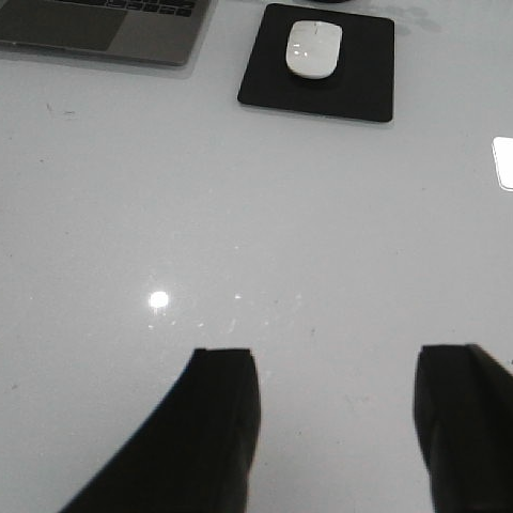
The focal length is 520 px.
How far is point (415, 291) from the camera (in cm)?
42.1
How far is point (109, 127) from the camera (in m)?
0.50
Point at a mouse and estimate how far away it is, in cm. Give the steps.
Pixel: (312, 48)
Endpoints: (288, 45), (338, 54)
Apparent size = √((338 − 288)² + (54 − 45)²) = 51 px
Real size ≈ 5.6 cm
Distance from the camera = focal length × real size / apparent size = 520 × 5.6 / 51 = 57.1 cm
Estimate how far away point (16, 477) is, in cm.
31.4
